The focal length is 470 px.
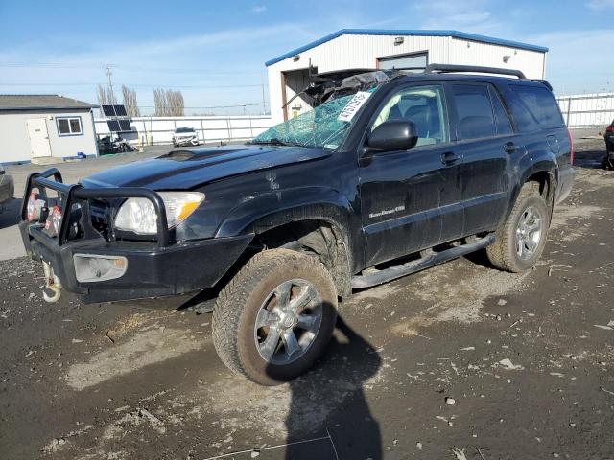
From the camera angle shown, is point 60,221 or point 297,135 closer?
point 60,221

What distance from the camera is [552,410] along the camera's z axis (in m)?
2.63

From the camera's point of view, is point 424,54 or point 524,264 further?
point 424,54

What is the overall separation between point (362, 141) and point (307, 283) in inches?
43.7

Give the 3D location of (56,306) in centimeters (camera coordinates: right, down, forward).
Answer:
(-238, 72, 441)

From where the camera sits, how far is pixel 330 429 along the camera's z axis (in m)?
2.54

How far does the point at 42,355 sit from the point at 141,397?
113 centimetres

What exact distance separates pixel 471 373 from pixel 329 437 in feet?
3.69

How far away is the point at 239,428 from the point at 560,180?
4470 millimetres

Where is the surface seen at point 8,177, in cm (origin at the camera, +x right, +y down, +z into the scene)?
(-532, -93, 829)

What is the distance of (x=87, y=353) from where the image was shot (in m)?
3.56

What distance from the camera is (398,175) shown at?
3.49 meters

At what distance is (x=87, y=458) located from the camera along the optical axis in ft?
7.90

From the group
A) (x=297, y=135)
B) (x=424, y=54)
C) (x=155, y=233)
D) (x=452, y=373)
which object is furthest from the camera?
(x=424, y=54)

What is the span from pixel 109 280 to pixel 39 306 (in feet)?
8.06

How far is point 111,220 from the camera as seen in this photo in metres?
2.72

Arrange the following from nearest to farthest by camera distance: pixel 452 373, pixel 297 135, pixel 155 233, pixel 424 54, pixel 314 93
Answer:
1. pixel 155 233
2. pixel 452 373
3. pixel 297 135
4. pixel 314 93
5. pixel 424 54

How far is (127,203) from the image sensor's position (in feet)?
8.88

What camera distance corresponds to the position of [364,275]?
356 cm

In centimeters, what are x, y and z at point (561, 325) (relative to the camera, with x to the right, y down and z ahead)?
(201, 75, 368)

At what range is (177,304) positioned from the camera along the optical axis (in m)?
2.75

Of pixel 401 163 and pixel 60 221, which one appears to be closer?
pixel 60 221

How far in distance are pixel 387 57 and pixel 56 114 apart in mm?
20612
